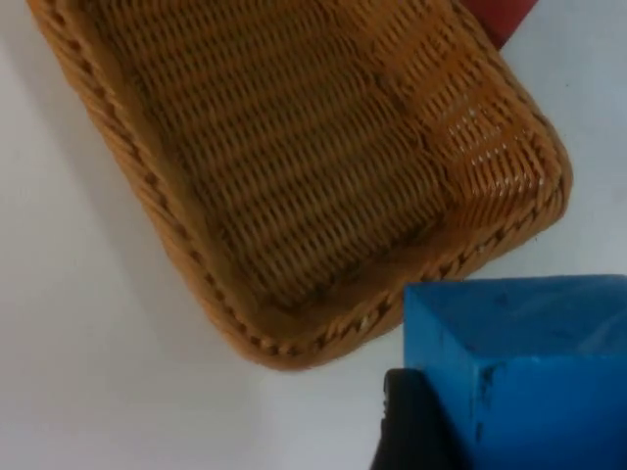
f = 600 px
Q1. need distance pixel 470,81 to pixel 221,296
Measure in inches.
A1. 7.0 inches

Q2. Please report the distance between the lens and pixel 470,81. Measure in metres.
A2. 0.319 metres

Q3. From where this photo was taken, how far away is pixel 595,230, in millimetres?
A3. 370 millimetres

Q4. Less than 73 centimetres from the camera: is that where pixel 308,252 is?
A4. yes

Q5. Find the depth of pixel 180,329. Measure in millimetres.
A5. 296 millimetres

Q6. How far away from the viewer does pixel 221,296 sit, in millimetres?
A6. 243 millimetres

